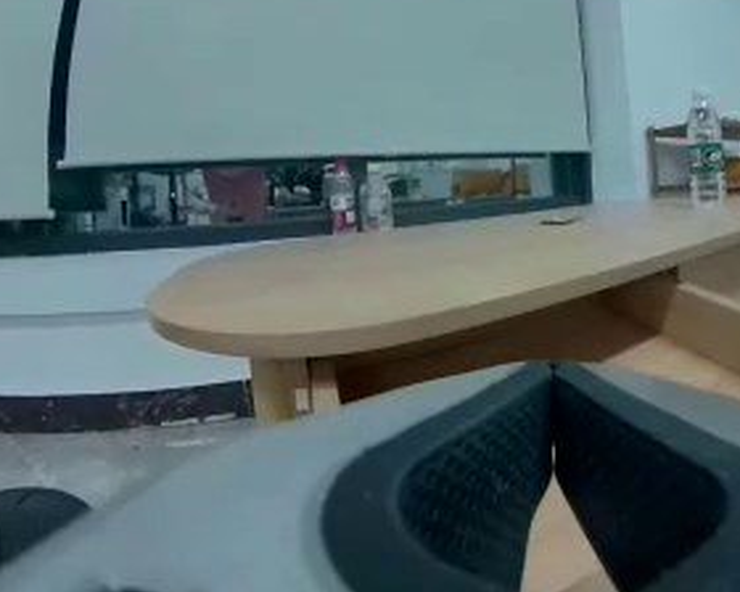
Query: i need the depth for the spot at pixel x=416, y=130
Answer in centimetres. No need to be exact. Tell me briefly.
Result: The estimated depth of the spot at pixel x=416, y=130 from the camera is 122 centimetres.
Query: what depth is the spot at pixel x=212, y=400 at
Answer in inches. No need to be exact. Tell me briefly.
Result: From the viewpoint of this photo, the spot at pixel x=212, y=400 is 46 inches away.
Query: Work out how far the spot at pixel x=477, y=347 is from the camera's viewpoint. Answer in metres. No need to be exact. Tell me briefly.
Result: The spot at pixel x=477, y=347 appears at a camera distance of 0.42 metres.
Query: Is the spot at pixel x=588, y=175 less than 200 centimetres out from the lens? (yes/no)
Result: Yes
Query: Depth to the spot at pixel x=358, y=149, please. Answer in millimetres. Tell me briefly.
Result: The distance between the lens and the spot at pixel x=358, y=149 is 1203 millimetres.
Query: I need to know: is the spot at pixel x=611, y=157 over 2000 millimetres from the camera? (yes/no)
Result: No
